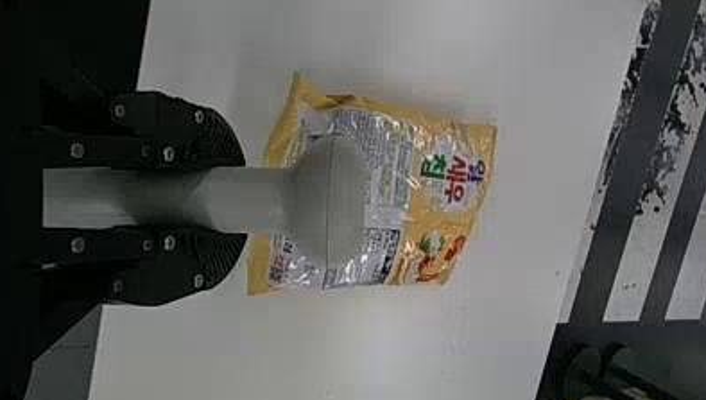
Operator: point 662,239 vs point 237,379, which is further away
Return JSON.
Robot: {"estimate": "point 662,239"}
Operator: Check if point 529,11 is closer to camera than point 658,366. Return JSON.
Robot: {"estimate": true}
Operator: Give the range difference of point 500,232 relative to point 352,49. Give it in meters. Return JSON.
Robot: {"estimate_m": 0.138}
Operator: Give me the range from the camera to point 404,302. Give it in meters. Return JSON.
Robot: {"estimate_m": 0.445}
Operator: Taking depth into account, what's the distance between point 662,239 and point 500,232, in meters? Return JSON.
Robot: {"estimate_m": 2.375}
